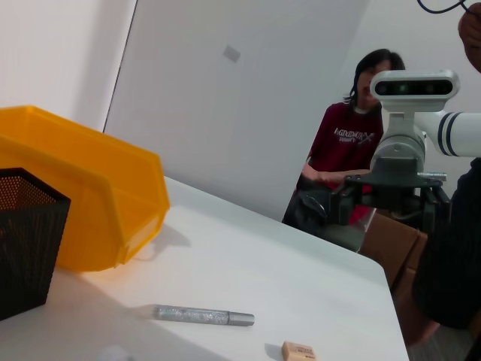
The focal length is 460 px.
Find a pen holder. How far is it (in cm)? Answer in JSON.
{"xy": [34, 210], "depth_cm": 36.9}
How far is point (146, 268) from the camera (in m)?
0.552
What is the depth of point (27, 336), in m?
0.387
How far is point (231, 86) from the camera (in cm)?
85.2
